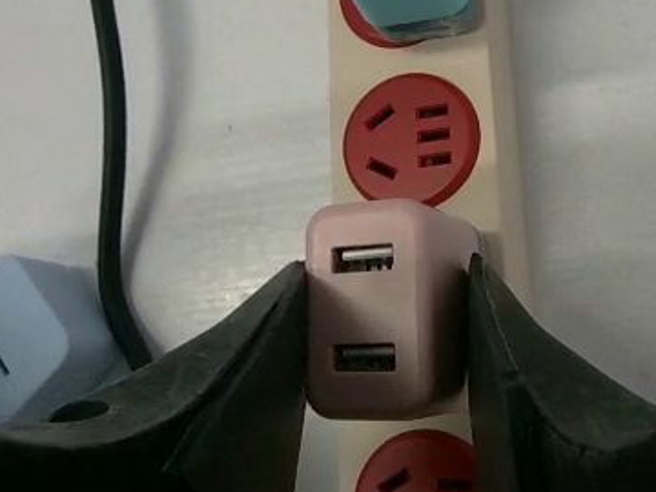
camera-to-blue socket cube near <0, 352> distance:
0.23 m.
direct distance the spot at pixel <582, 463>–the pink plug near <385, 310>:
0.09 m.
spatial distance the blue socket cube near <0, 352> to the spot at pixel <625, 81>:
0.20 m.
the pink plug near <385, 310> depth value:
0.13 m.
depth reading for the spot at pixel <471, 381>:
0.13 m.
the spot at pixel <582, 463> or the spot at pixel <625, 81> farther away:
The spot at pixel <625, 81>.
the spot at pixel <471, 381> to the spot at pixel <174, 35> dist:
0.18 m.
